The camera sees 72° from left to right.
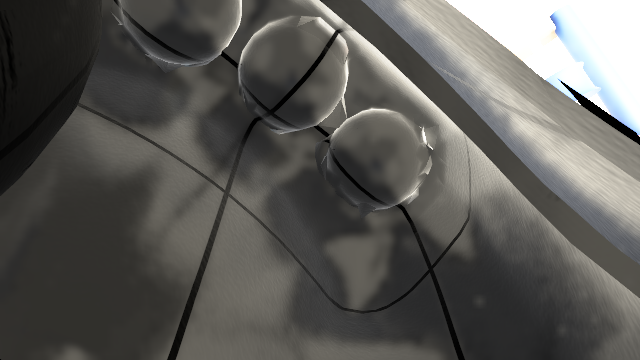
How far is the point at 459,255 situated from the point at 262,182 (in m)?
0.031

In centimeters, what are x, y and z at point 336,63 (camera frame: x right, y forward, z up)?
(0.3, 6.9, 1.8)

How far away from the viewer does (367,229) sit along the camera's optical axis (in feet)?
0.260

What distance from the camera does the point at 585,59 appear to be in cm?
58.7

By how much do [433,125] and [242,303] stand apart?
45mm

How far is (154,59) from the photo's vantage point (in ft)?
0.217

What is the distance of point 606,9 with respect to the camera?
1.014 metres

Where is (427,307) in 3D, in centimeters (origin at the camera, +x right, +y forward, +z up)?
(1.5, 6.2, -1.8)

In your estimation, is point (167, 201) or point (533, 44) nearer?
point (167, 201)

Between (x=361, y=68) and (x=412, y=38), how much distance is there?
0.160 feet

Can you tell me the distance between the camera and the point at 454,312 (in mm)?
58

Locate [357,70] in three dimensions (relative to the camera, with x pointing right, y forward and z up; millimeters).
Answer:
(7, 76, 19)

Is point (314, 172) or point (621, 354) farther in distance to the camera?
point (314, 172)

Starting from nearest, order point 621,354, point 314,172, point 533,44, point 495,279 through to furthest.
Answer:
point 621,354 < point 495,279 < point 314,172 < point 533,44

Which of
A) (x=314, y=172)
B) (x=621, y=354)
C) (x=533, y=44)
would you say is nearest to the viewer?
(x=621, y=354)

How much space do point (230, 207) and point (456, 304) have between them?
0.032 m

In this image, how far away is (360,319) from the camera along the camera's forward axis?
6.5cm

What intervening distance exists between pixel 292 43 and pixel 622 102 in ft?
2.108

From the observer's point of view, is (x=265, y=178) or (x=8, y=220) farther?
(x=265, y=178)

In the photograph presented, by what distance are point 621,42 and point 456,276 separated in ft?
3.944

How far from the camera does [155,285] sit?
0.038 metres

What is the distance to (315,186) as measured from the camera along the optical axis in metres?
0.078

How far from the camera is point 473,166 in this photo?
0.061m
